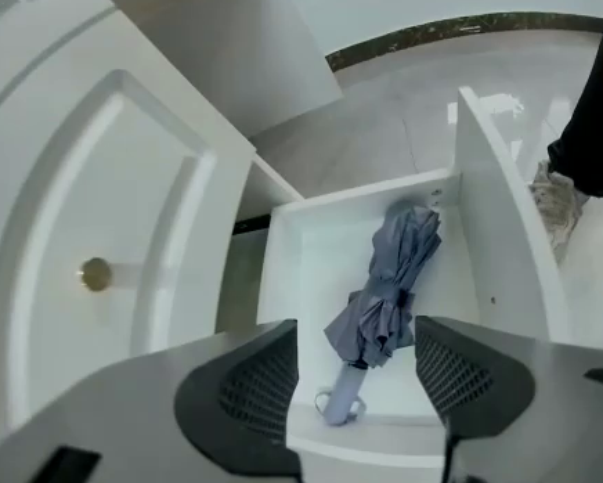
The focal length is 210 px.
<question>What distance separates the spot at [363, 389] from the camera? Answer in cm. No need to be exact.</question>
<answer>About 29 centimetres.</answer>
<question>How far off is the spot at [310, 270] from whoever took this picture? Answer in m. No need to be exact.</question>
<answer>About 0.40 metres.</answer>
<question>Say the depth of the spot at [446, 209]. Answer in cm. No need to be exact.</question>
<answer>About 28 centimetres.</answer>
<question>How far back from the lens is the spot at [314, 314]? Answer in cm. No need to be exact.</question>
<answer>About 37 centimetres.</answer>
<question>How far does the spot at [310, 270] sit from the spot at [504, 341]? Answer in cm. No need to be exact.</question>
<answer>About 36 centimetres.</answer>
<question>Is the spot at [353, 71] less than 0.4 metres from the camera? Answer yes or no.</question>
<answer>No.</answer>
